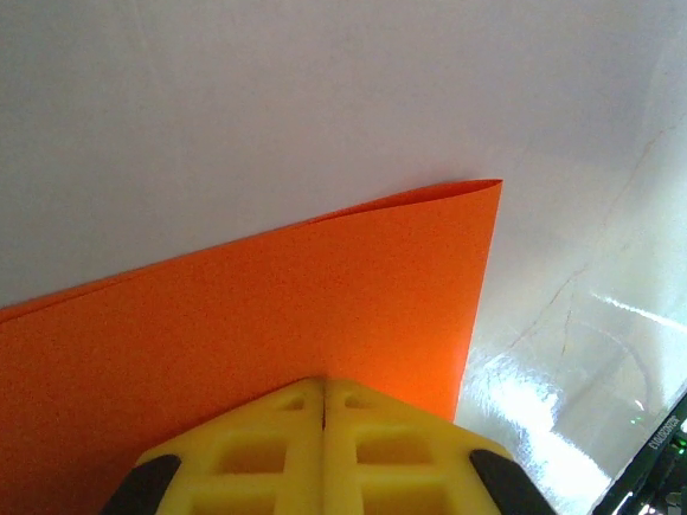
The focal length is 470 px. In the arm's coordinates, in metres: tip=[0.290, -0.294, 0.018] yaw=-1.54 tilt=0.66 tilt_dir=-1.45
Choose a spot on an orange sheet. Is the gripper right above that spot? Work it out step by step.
Orange sheet: pixel (62, 384)
Going straight down, the gripper lands at: (320, 400)
Gap right in the image ≈ -0.043 m
Gap up in the image ≈ 0.027 m
Image right, in the arm's axes = (cos(yaw), sin(yaw)) = (cos(-1.54), sin(-1.54)) = (0.031, -1.000)
Image up, in the arm's axes = (-sin(yaw), cos(yaw)) = (1.000, 0.031)
Move = gap right * image right + gap up * image up = -0.043 * (0.031, -1.000) + 0.027 * (1.000, 0.031) = (0.026, 0.044) m
Goal = tip + move = (0.290, -0.294) + (0.026, 0.044) = (0.316, -0.250) m
Length of the move = sqrt(0.026^2 + 0.044^2) = 0.051 m
Lined up (within 0.02 m)? 0.051 >= 0.02, so no
